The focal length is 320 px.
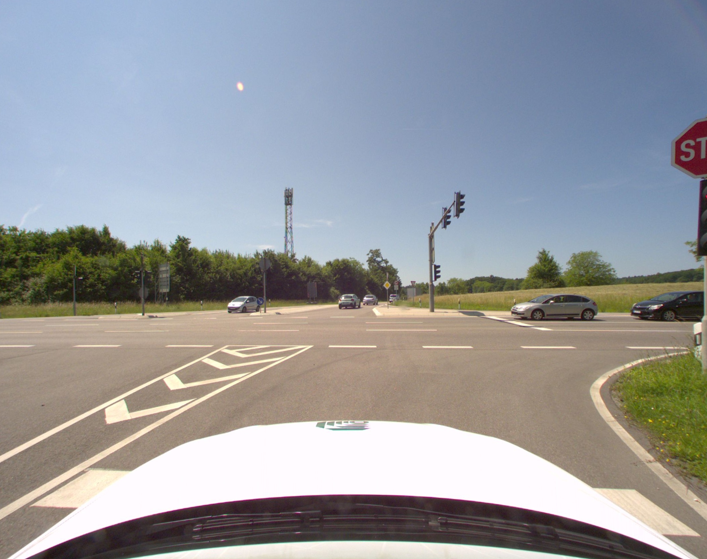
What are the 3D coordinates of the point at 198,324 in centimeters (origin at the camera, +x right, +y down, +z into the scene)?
(-884, 253, 1784)

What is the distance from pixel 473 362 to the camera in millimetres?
7543

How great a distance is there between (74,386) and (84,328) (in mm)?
14077

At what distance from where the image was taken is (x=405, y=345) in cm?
1019

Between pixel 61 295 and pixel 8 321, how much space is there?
21.1 metres

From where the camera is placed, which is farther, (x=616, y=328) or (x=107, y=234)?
(x=107, y=234)

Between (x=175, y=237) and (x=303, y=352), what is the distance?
53987 mm

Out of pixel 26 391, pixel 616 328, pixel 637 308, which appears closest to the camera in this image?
pixel 26 391

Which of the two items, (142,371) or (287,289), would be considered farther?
(287,289)

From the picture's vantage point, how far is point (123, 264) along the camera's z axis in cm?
4335

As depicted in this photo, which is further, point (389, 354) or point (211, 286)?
point (211, 286)

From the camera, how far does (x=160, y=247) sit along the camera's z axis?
52572 mm

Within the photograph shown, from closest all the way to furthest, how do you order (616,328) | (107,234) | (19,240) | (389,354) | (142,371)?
(142,371) → (389,354) → (616,328) → (19,240) → (107,234)

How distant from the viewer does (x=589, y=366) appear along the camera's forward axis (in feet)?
23.4

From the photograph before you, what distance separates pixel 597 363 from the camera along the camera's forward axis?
293 inches

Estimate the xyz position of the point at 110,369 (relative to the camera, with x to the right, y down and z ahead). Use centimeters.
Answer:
(-544, 198, 686)

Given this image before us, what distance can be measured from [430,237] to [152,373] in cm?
2026

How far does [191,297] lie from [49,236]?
70.7 feet

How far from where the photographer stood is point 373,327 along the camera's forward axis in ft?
49.9

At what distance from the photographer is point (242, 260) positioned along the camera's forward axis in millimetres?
56757

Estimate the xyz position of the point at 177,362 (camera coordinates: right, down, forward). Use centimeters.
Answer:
(-425, 198, 750)

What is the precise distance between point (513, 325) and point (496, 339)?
204 inches

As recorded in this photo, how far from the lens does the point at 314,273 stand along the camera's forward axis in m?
68.5
